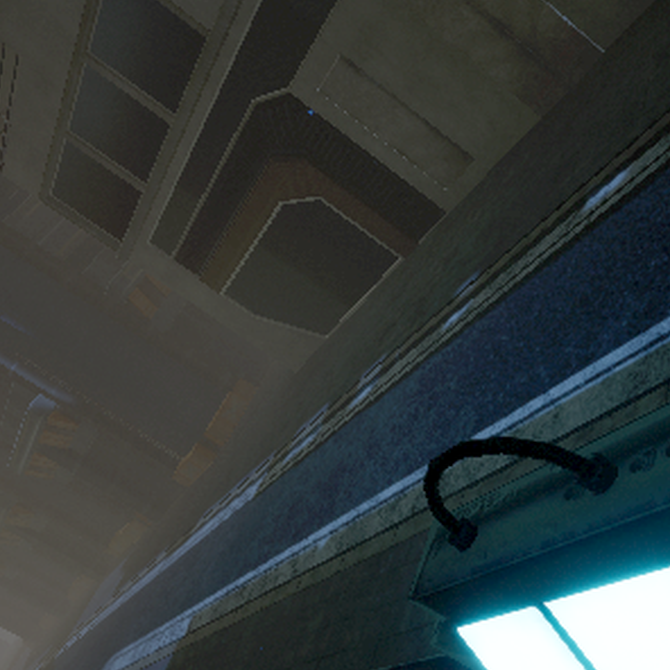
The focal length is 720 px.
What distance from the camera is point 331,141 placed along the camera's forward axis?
1642 cm

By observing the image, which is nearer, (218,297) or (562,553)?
(562,553)

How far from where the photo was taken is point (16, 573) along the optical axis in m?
47.8

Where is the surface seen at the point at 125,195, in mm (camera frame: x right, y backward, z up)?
(-5751, -20196, 3740)

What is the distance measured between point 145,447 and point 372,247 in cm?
1525

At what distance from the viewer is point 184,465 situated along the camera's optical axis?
2826cm

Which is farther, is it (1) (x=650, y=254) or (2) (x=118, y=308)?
(2) (x=118, y=308)

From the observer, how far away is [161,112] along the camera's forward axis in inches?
694

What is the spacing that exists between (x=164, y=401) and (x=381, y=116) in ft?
51.9

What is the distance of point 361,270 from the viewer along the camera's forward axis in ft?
61.4

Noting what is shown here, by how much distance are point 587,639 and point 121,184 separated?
2032 centimetres

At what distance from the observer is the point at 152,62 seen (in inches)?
666

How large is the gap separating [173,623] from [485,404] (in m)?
11.0

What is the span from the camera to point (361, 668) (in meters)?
6.80

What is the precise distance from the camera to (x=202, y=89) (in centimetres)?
1662

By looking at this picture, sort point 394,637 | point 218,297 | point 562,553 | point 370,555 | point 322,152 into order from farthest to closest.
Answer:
1. point 218,297
2. point 322,152
3. point 370,555
4. point 394,637
5. point 562,553

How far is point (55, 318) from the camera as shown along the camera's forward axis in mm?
27041

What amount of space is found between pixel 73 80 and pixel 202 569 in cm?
1202

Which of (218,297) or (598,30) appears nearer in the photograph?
(598,30)

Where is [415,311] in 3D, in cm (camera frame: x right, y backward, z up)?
(149, -1362, 40)

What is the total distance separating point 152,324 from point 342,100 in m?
15.3

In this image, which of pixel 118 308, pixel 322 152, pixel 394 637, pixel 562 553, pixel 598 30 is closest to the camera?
pixel 562 553

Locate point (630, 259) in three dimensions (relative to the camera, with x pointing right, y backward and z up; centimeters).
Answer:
(293, -725, 73)
